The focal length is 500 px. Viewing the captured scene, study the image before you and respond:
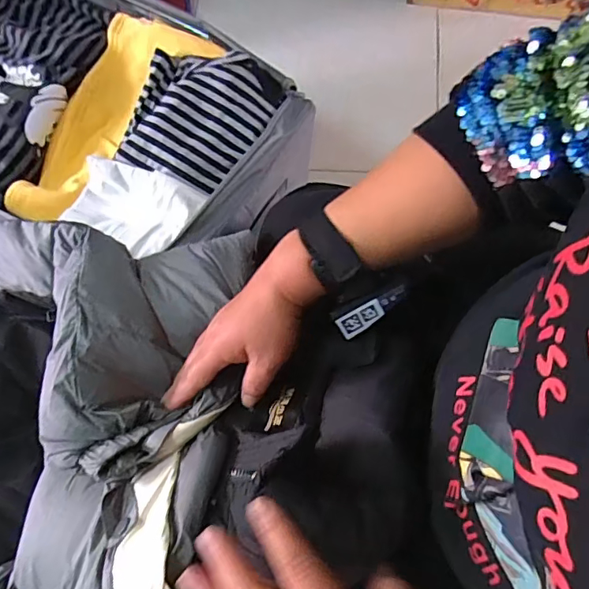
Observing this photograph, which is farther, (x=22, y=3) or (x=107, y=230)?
(x=22, y=3)

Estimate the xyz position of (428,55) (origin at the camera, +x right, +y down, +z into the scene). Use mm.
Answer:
(339, -600, 1339)

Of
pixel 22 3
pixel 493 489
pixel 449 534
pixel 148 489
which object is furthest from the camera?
pixel 22 3

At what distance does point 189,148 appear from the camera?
72.0 cm

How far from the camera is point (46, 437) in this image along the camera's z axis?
0.40m

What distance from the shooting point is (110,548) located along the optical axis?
14.01 inches

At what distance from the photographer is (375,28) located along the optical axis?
1349mm

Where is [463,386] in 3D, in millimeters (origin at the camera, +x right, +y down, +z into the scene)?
(112, 62, 329)

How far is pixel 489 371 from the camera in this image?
0.31 meters

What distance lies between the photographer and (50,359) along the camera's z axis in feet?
1.41

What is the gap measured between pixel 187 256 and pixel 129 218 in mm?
260

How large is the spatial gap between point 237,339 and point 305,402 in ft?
0.27

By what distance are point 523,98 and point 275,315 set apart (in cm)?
21.6

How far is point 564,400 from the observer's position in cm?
22.1

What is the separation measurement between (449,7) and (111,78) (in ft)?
3.01

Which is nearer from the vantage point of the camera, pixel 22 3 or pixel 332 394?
pixel 332 394

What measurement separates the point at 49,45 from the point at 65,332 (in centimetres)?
57.6

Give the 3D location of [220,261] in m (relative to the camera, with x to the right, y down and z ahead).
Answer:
(-0.075, -0.031, 0.510)

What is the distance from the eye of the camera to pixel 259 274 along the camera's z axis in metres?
0.41

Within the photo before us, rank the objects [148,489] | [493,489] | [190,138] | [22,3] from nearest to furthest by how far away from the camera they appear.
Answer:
[493,489] < [148,489] < [190,138] < [22,3]

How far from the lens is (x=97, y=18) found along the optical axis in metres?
0.86

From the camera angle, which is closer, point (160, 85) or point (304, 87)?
point (160, 85)

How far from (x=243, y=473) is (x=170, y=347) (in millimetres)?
154
